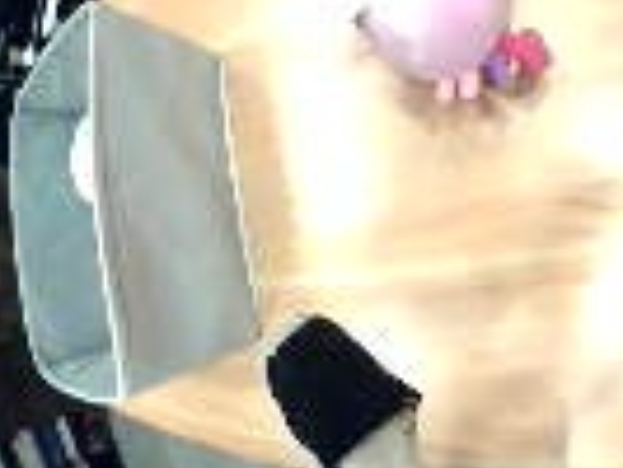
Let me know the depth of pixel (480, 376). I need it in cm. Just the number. 25.4
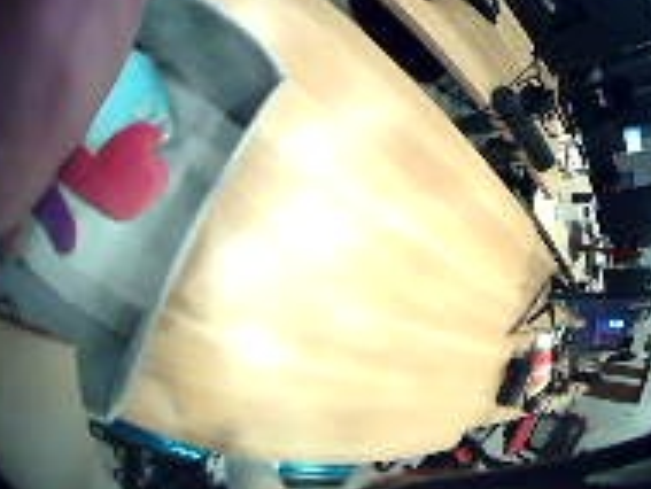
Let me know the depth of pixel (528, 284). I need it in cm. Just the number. 79.6
